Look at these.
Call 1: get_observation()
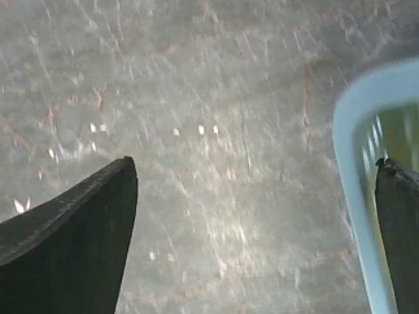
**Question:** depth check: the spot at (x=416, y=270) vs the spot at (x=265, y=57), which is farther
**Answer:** The spot at (x=265, y=57).

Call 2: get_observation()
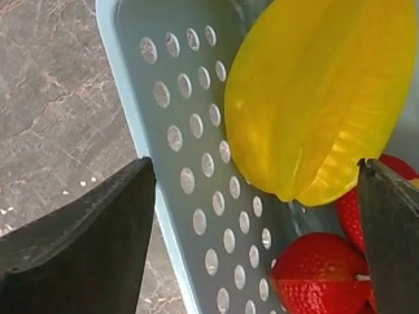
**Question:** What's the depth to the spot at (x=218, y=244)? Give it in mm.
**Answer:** 179 mm.

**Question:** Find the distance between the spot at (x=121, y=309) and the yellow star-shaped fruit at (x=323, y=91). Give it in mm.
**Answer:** 90 mm.

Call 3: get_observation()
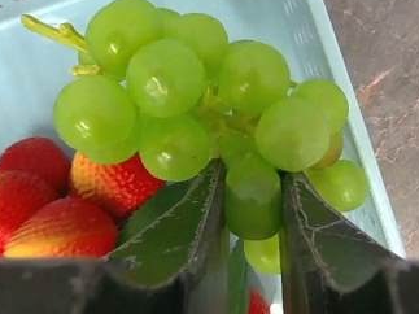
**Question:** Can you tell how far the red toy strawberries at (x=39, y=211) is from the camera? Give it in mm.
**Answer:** 200 mm.

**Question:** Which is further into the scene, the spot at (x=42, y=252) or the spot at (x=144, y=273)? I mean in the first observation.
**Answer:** The spot at (x=144, y=273).

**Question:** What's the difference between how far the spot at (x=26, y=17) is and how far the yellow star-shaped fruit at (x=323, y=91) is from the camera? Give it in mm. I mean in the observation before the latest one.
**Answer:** 100 mm.

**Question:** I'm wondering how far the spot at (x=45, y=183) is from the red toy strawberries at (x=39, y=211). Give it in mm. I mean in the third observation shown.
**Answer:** 33 mm.

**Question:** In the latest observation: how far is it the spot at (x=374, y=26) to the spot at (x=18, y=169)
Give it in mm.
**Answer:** 181 mm.

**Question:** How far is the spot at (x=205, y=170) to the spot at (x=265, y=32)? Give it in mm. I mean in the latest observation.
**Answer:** 140 mm.

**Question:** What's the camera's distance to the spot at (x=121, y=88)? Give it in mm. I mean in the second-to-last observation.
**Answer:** 153 mm.

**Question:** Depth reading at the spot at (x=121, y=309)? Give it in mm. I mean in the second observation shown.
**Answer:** 119 mm.

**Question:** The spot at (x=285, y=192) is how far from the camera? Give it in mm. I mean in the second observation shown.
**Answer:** 177 mm.

